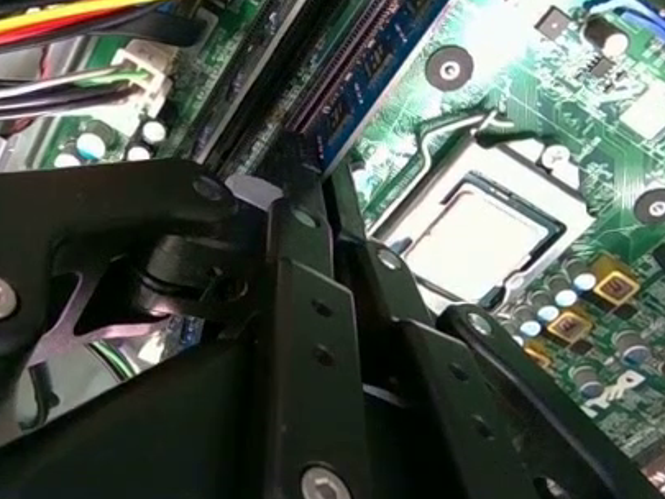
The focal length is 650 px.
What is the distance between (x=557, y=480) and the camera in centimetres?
10.8

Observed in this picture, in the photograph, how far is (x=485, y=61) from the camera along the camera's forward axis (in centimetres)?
16.7

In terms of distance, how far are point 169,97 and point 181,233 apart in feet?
0.235

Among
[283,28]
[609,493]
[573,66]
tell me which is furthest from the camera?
[573,66]

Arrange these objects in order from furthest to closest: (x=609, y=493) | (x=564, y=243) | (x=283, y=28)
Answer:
(x=564, y=243) → (x=283, y=28) → (x=609, y=493)

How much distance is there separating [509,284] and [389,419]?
0.387 feet

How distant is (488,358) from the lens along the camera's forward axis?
0.121m

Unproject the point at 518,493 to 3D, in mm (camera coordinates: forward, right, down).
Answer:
(82, 22, 29)

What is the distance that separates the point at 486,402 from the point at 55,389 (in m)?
0.203

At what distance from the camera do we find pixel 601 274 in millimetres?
201

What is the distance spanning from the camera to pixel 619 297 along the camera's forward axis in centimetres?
20.4

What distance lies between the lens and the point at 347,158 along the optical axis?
6.62 inches

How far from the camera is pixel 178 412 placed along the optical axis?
0.246 feet

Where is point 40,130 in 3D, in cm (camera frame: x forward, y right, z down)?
(18.1, -8.6, -3.5)

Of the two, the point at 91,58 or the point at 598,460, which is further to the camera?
the point at 91,58

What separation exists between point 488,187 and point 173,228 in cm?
10.5

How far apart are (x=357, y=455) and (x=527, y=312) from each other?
0.147m

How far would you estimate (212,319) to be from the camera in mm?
114

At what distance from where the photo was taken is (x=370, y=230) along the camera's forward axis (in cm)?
19.2

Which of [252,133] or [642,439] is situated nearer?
[252,133]

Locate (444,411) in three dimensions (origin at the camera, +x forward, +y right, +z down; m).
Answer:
(0.089, 0.015, 0.021)

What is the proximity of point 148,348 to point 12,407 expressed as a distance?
0.138 metres

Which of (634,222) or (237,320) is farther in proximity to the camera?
(634,222)
